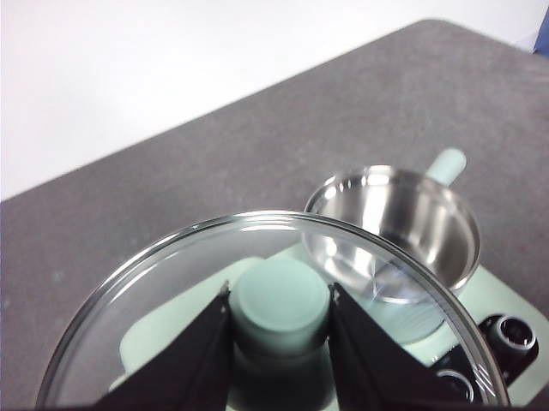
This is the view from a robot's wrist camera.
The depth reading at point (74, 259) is 52.5 cm.
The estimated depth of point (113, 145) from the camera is 65.8 cm.
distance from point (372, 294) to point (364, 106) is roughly 59.4 cm
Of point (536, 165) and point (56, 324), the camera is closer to point (56, 324).
